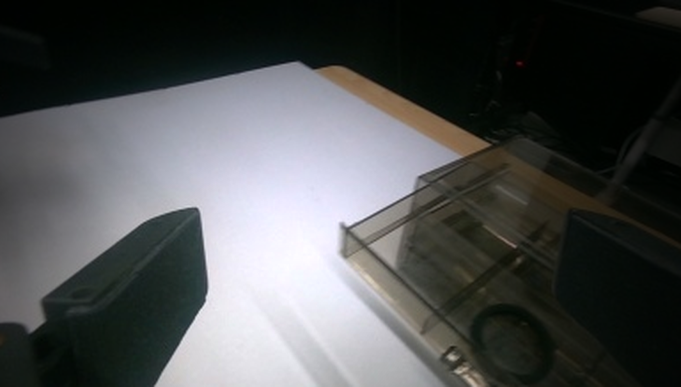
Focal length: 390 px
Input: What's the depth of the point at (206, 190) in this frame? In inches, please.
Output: About 15.9 inches.
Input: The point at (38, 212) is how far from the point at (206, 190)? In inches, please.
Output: About 6.0 inches.
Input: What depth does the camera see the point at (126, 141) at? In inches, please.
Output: About 18.2 inches.
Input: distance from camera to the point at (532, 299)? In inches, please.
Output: About 9.5 inches.
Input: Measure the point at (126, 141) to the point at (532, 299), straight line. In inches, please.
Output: About 18.0 inches.
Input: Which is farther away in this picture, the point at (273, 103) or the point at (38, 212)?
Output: The point at (273, 103).
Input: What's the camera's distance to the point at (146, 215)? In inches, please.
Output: About 14.4 inches.
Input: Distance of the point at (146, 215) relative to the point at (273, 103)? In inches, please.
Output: About 10.6 inches.
